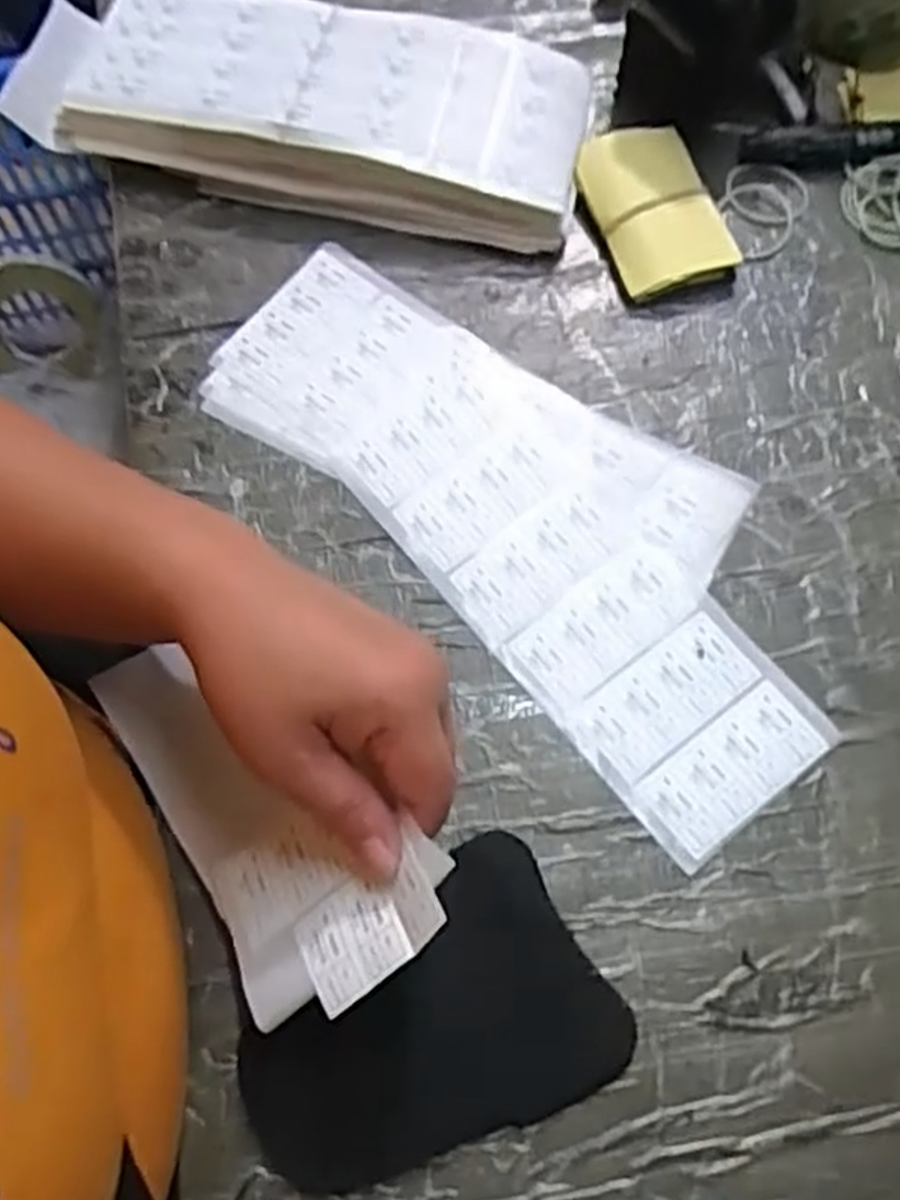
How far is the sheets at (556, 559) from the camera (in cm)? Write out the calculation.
Edges: (294, 274), (811, 771)
True size: about 34.1 cm
Apparent size = sqrt((811 - 294)^2 + (771 - 274)^2) = 717 px
Focal length: about 990 px
Depth = focal length * true size / apparent size = 990 * 34.1 / 717 = 47.1 cm
